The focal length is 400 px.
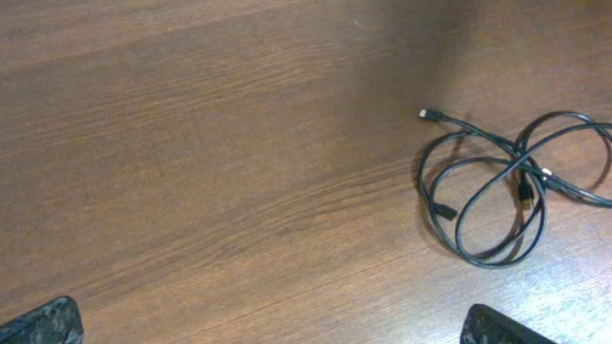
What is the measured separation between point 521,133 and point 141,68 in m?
0.48

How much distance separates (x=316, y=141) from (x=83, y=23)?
1.012 feet

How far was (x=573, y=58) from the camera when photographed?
0.57 meters

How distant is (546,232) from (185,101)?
1.505ft

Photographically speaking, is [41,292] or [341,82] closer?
[41,292]

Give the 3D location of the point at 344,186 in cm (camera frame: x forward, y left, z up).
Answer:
(45.8, -4.3, -1.7)

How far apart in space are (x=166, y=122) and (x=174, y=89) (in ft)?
0.14

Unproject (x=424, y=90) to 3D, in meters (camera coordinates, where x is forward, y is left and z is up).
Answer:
(0.514, -0.148, 0.103)

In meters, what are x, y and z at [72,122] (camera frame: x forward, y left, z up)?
(0.417, 0.257, 0.055)

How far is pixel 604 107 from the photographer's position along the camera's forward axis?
22.11 inches

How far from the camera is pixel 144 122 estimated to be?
433mm

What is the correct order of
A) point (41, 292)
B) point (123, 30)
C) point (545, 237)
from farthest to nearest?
point (545, 237)
point (123, 30)
point (41, 292)

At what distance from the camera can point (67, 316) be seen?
8.3 cm

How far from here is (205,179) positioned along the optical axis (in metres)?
0.43

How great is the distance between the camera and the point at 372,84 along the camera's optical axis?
502 mm

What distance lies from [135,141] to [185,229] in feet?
0.37

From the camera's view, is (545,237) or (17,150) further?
(545,237)

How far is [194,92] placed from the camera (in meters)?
0.45

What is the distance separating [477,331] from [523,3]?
0.63 m

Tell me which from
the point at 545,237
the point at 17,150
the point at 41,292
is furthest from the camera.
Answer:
the point at 545,237

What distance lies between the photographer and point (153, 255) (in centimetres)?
39.7

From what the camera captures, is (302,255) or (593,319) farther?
(593,319)

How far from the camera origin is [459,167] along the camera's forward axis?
1.620ft
